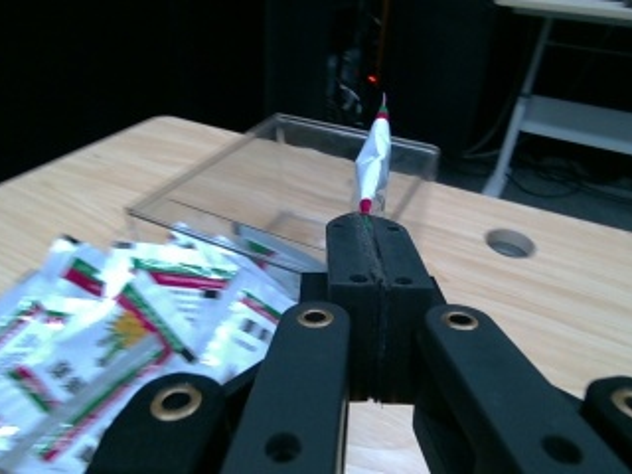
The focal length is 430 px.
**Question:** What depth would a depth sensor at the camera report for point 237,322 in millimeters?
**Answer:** 225

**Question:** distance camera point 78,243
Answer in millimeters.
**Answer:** 241

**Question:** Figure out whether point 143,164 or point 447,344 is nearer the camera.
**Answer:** point 447,344

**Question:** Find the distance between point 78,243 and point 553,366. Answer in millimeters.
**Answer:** 331

